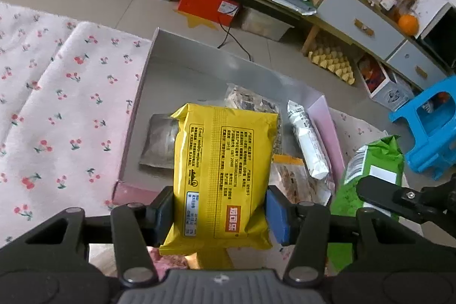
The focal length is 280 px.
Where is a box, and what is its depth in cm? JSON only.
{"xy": [208, 5], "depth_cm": 101.4}
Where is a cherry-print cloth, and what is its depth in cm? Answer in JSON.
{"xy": [29, 97], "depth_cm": 23.6}
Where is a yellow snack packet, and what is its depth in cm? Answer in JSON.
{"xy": [223, 147], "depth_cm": 14.3}
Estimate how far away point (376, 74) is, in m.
1.31
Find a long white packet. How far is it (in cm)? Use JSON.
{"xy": [317, 163], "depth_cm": 30.7}
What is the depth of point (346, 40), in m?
1.11
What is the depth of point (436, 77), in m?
1.19
